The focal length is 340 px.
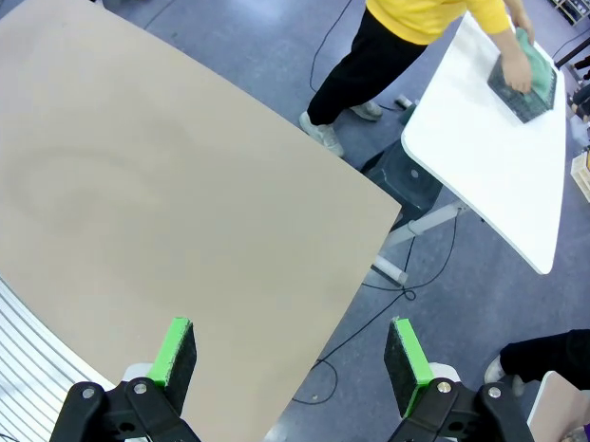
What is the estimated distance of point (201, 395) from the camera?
0.51m

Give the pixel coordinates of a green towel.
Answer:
(532, 48)

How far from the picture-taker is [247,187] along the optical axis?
2.069 ft

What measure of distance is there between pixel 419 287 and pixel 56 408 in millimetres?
1604

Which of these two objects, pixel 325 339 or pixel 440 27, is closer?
pixel 325 339

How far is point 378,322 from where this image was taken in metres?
1.55

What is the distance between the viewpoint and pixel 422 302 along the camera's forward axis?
5.356ft

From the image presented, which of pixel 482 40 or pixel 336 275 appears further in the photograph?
pixel 482 40

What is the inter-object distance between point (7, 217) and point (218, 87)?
0.51 metres

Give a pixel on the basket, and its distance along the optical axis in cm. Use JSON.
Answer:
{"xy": [536, 99], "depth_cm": 83.8}

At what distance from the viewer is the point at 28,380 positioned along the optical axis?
52.5 cm

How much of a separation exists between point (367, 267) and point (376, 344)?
3.376 feet

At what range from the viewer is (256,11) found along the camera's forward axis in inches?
75.76

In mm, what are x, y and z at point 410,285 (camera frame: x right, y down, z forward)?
(582, 321, 1644)

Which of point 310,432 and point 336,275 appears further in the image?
point 310,432

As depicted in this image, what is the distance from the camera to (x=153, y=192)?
583 millimetres

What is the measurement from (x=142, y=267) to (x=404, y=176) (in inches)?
41.21

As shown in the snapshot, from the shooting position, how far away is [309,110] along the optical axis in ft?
5.23

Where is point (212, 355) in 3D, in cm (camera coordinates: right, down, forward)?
(-13.7, 22.3, 53.2)
